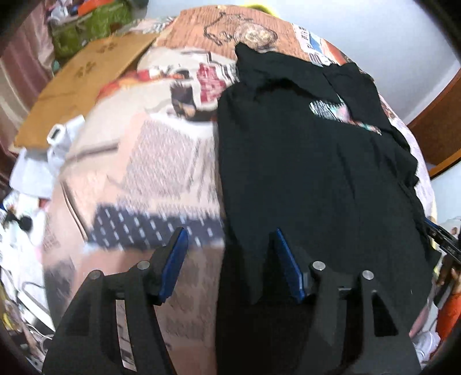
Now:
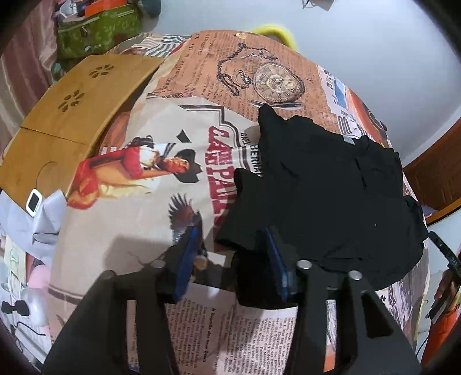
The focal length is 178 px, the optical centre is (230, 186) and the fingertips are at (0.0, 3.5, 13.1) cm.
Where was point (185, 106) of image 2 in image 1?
[180, 52]
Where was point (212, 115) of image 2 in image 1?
[202, 56]
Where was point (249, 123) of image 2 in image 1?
[232, 61]
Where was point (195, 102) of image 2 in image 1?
[187, 50]
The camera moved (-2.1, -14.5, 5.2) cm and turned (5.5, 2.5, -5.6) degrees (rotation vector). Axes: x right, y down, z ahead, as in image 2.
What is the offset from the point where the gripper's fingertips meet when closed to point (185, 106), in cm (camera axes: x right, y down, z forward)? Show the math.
Same point in image 1: (180, 52)
Lens distortion: too large to triangulate
Estimated depth ≈ 27.7 cm
Right of the camera ≈ -7.9 cm
Down from the camera ≈ -13.8 cm
From the fingertips = (right, down, depth) − fingertips = (-7.9, -13.8, 27.7) − (0.0, 3.5, 13.1) = (-7.9, -17.3, 14.6) cm
If I closed now, would that point be between the fingertips? no
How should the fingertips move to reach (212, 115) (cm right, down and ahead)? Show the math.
Same point in image 1: (202, 56)
Lens distortion: too large to triangulate
Estimated depth ≈ 29.7 cm
Right of the camera ≈ -3.2 cm
Down from the camera ≈ -12.6 cm
From the fingertips = (right, down, depth) − fingertips = (-3.2, -12.6, 29.7) − (0.0, 3.5, 13.1) = (-3.2, -16.1, 16.6) cm
If I closed now, would that point be between the fingertips? no
